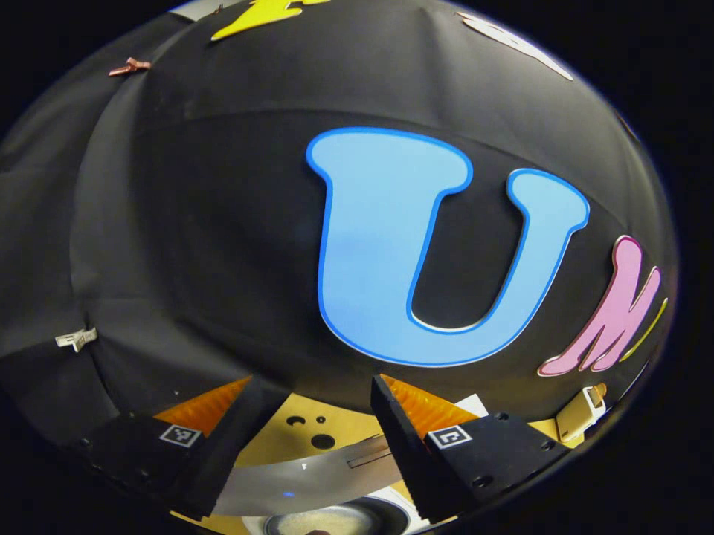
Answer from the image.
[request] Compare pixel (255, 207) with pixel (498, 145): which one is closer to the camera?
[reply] pixel (498, 145)
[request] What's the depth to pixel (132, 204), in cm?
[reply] roughly 27.1 cm
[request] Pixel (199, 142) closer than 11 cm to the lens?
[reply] no
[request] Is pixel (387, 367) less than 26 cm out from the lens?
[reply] no
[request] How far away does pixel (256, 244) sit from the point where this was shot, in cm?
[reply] roughly 28.6 cm
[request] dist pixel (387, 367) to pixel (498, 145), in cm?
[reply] roughly 37.9 cm
